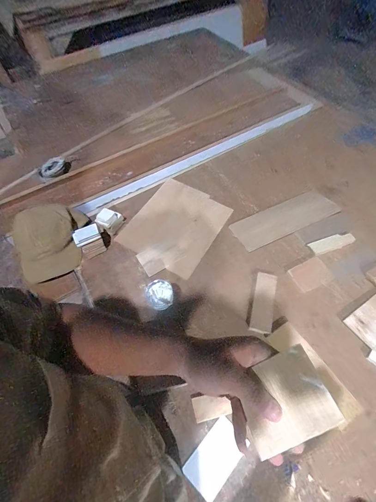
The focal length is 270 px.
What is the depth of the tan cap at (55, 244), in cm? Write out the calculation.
Endpoints: (48, 204), (48, 281)
True span ≈ 22.1 cm
Apparent span = 281 - 204 = 77 px
Distance from the camera = focal length · true span / apparent span = 270 · 22.1 / 77 = 77.5 cm
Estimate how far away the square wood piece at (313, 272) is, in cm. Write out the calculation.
Endpoints: (294, 283), (327, 266)
True span ≈ 10.2 cm
Apparent span = √((327 - 294)² + (283 - 266)²) = 37 px
Distance from the camera = focal length · true span / apparent span = 270 · 10.2 / 37 = 74.4 cm
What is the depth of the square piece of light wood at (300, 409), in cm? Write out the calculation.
Endpoints: (250, 436), (332, 396)
True span ≈ 8.8 cm
Apparent span = √((332 - 250)² + (436 - 396)²) = 91 px
Distance from the camera = focal length · true span / apparent span = 270 · 8.8 / 91 = 26.1 cm
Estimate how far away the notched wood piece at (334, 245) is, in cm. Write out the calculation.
Endpoints: (311, 250), (353, 236)
True span ≈ 12.7 cm
Apparent span = √((353 - 311)² + (250 - 236)²) = 44 px
Distance from the camera = focal length · true span / apparent span = 270 · 12.7 / 44 = 77.9 cm
